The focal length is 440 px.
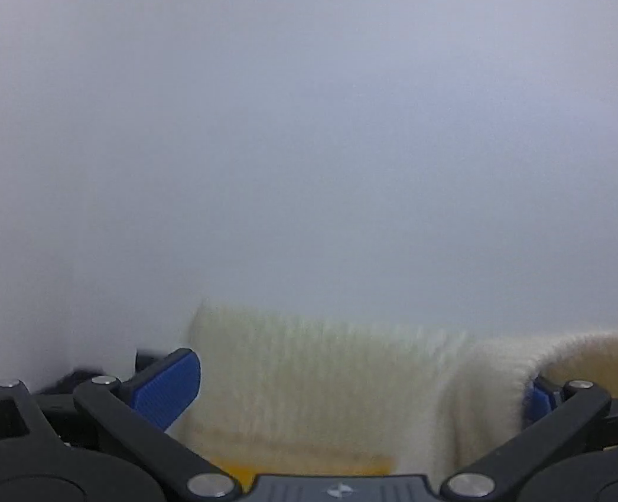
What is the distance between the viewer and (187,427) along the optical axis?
1.193m

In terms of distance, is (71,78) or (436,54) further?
(436,54)

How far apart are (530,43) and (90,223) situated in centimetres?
157.9

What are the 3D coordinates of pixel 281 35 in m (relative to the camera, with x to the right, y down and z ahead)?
(-0.097, -0.683, 1.290)

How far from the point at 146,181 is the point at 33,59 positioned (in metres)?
0.529

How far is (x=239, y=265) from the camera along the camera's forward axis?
1.280 metres

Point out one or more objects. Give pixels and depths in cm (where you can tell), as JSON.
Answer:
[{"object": "small round white emblem", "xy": [340, 490]}, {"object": "cream garment", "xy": [319, 382], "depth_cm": 118.4}]

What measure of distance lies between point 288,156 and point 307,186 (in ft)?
0.348

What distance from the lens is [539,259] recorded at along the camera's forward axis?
1241mm

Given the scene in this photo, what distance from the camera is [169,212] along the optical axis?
1.292 metres

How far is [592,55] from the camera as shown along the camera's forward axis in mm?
1248

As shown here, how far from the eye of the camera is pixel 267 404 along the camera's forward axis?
3.862ft

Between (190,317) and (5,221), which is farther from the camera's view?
(190,317)

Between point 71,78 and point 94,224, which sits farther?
point 94,224

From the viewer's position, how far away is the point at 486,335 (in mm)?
1236

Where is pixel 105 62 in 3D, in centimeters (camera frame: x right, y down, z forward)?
(-67.2, -60.7, 123.9)

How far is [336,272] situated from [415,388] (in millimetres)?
401

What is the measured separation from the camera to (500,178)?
4.120ft
